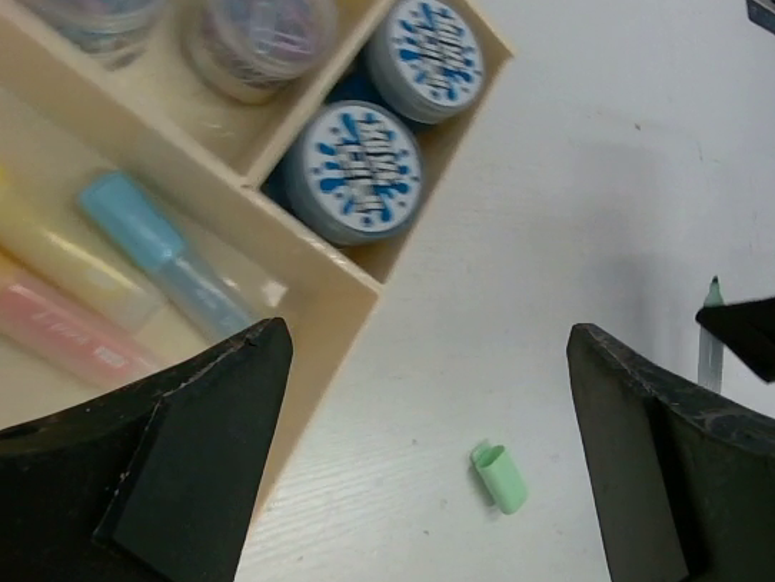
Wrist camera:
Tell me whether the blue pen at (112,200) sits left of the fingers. yep
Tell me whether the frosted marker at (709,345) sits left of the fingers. nope
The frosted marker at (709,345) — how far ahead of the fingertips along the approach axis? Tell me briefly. About 16.1 cm along the axis.
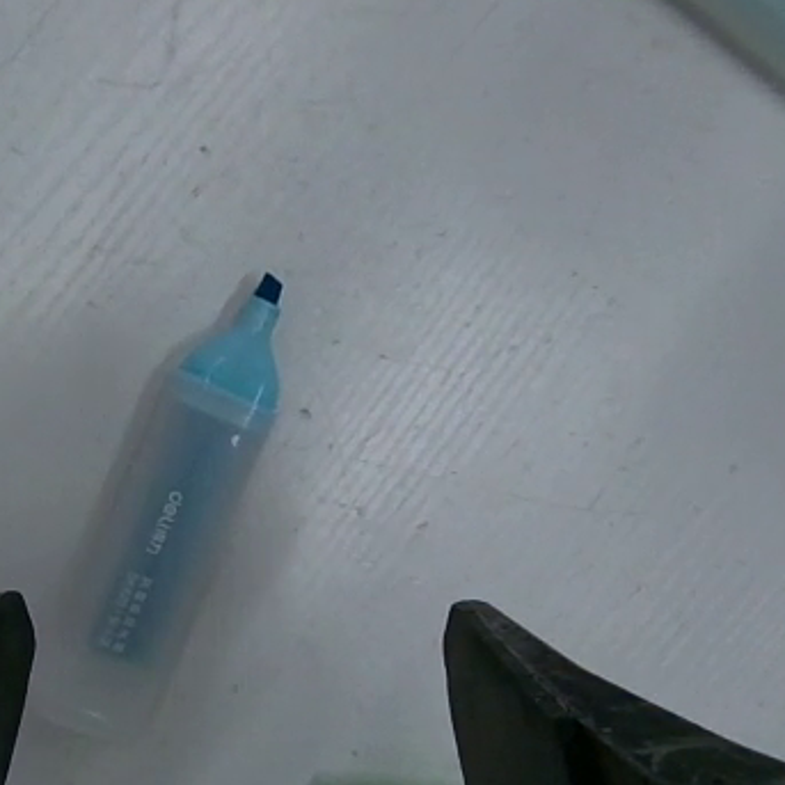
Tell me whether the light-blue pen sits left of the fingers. yep
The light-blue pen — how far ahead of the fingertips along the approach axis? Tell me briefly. About 3.3 cm along the axis.
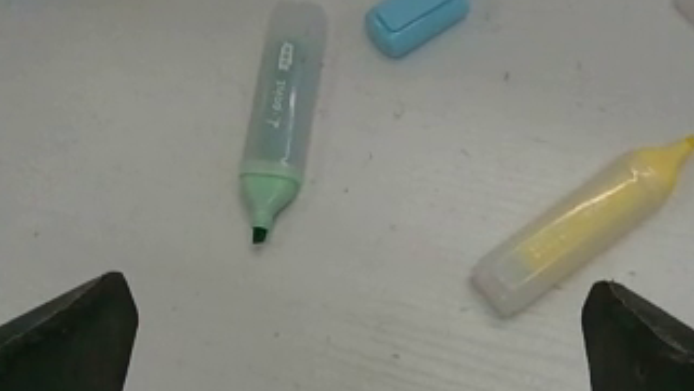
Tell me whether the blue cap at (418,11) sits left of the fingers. nope
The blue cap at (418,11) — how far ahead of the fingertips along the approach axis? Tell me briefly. About 19.7 cm along the axis.
